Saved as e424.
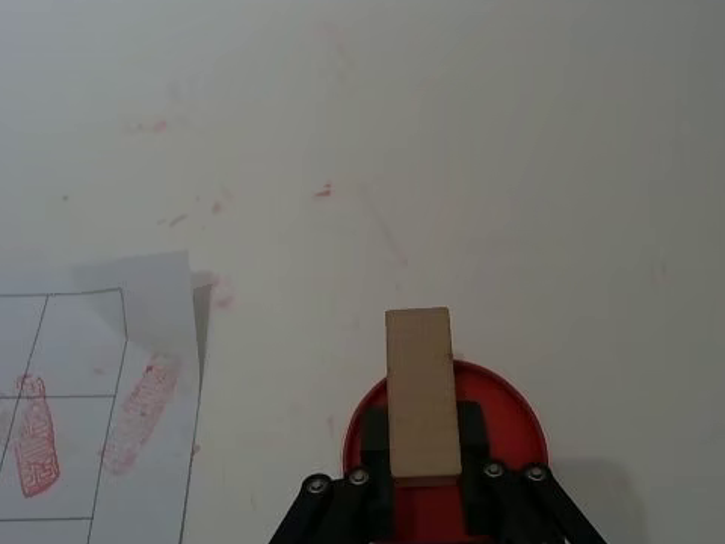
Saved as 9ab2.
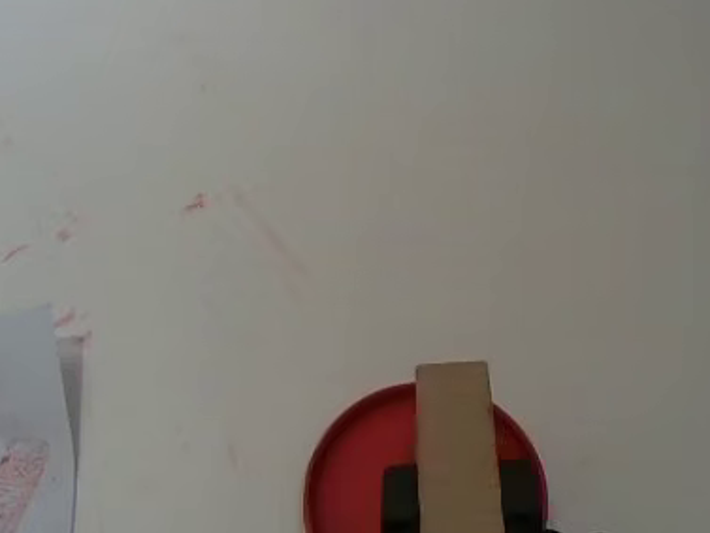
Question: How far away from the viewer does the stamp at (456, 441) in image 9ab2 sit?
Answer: Roughly 163 millimeters.

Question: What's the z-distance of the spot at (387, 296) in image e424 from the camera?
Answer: Roughly 231 millimeters.

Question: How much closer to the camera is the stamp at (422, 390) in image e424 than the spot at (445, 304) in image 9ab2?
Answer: 89 millimeters.

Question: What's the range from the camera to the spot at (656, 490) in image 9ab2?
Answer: Roughly 210 millimeters.

